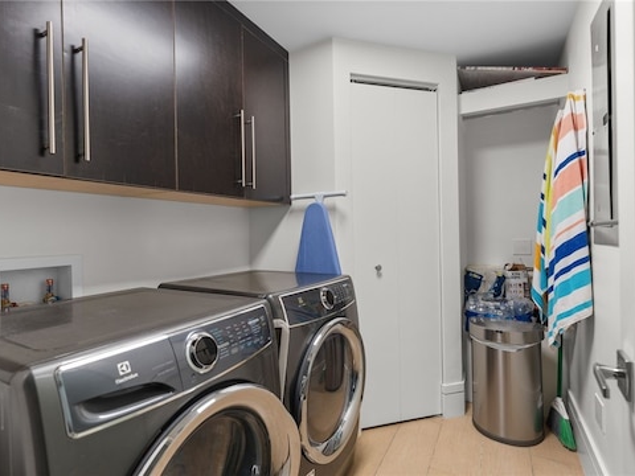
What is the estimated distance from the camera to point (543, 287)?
1838mm

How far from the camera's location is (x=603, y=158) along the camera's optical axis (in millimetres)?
1317

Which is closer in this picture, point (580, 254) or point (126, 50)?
point (126, 50)

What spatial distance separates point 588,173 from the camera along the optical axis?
1563 mm

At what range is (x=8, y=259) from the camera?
1.13 meters

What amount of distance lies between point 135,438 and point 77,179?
27.9 inches

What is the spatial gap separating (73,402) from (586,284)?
1.83m

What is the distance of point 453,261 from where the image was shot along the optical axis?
7.45ft

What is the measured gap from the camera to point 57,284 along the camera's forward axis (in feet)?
4.23

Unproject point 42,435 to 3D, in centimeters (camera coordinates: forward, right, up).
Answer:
(57, -44, -32)

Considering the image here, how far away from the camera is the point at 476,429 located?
6.95 feet

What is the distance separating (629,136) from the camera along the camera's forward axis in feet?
3.28

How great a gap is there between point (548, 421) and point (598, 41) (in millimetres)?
2025

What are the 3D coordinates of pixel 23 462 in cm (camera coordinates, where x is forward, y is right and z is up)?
(56, -47, -36)

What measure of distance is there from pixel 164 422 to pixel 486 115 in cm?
269

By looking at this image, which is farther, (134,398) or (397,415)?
(397,415)

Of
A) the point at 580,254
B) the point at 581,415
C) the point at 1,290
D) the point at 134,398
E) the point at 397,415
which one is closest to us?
the point at 134,398

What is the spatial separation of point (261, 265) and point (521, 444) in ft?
5.73

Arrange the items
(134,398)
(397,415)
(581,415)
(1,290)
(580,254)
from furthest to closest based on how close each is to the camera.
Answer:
(397,415) → (581,415) → (580,254) → (1,290) → (134,398)

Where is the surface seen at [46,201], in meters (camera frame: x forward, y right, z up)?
(1.24, -0.95, 0.13)

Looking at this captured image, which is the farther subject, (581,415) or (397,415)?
(397,415)

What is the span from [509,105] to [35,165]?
242cm

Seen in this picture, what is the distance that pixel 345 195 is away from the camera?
203cm
